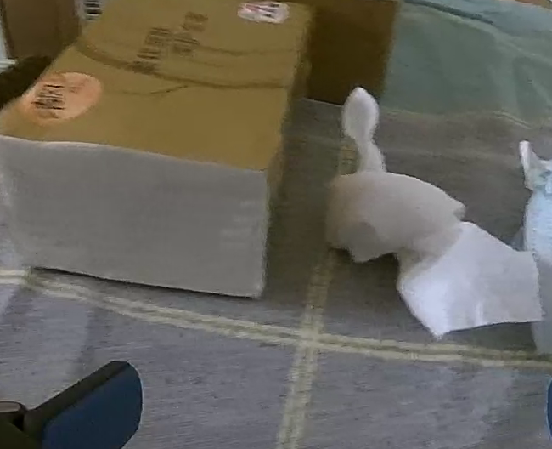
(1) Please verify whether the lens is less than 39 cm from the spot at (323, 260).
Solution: yes
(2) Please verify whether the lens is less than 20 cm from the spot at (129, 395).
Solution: yes
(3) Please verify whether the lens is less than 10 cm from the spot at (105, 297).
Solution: no
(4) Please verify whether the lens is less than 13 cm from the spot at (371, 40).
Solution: no
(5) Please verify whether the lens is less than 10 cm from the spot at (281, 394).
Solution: no
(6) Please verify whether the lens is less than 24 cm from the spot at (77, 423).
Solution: yes
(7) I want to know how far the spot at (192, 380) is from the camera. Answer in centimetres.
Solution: 19.8 cm
